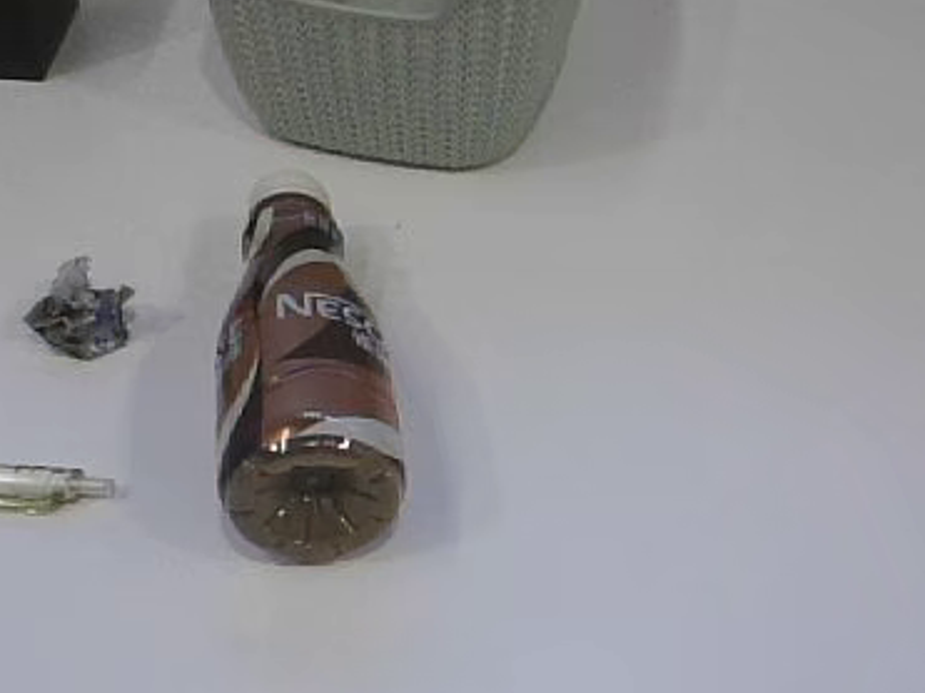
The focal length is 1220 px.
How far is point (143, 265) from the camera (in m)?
0.491
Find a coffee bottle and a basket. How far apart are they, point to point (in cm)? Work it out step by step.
Coffee bottle: pixel (305, 430), depth ~ 36.3 cm
Basket: pixel (427, 73), depth ~ 49.1 cm
Offset across the image ~ 15.5 cm
Depth offset = 49.1 - 36.3 = 12.8 cm
Distance = sqrt(offset across the image**2 + depth offset**2) = sqrt(15.5**2 + 12.8**2) = 20.1 cm
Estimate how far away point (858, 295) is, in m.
0.505
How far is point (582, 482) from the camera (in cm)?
43.3
